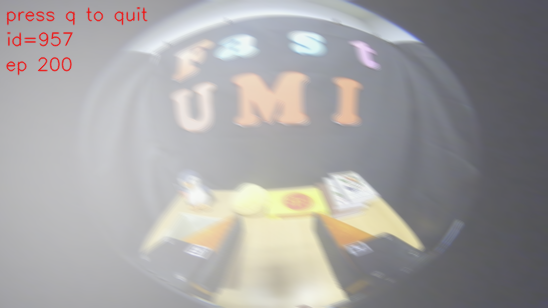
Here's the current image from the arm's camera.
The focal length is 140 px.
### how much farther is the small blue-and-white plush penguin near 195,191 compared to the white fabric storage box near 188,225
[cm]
approximately 20.8 centimeters

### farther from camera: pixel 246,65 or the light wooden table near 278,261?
pixel 246,65

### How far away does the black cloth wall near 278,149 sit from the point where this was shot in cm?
approximately 74.1 centimeters

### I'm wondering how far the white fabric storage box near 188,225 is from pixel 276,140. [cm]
approximately 59.9 centimeters

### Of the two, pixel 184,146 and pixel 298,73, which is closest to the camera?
pixel 298,73

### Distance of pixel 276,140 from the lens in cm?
approximately 72.1 centimeters

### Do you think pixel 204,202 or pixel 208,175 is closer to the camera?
pixel 204,202

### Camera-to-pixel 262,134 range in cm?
approximately 70.6 centimeters

